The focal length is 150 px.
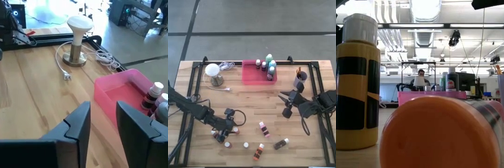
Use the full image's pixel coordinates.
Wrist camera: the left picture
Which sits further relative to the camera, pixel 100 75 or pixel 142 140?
pixel 100 75

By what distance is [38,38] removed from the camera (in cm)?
69.2

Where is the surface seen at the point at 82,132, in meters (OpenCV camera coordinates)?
(0.000, 0.021, 0.068)

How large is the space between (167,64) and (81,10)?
1.719 m

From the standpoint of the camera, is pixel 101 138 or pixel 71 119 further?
pixel 101 138

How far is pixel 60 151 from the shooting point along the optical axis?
36 millimetres

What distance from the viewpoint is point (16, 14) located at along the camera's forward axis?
2.094 metres

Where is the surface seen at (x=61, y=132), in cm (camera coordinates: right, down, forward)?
(-0.9, 2.0, 6.4)

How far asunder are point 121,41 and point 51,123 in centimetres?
276.2

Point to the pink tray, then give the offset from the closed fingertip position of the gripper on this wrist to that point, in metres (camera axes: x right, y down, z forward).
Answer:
(123, 94), offset (0.122, 0.018, 0.418)

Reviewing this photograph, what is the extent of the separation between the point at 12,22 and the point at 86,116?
1.944ft

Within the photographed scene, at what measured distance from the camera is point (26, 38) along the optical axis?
64.8 cm

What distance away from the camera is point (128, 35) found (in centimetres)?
314.6

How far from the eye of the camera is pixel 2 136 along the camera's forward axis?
0.357m

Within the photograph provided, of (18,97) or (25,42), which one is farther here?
(25,42)

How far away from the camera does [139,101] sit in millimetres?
509

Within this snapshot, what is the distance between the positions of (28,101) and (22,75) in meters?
0.122

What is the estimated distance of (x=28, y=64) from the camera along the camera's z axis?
0.567 meters
